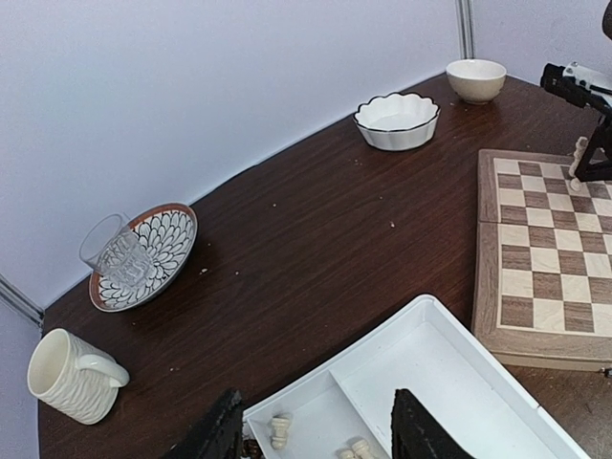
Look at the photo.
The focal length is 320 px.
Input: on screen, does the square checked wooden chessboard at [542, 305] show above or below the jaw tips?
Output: above
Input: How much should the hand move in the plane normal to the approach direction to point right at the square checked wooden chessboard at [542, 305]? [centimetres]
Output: 19.8 centimetres to the right, 6.1 centimetres down
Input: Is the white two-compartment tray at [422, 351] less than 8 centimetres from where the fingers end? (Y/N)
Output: N
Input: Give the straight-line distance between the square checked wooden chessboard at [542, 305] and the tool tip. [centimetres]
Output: about 24.2 centimetres
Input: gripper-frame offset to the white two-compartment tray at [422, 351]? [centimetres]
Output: 9.2 centimetres to the right, 11.1 centimetres down, 13.5 centimetres forward
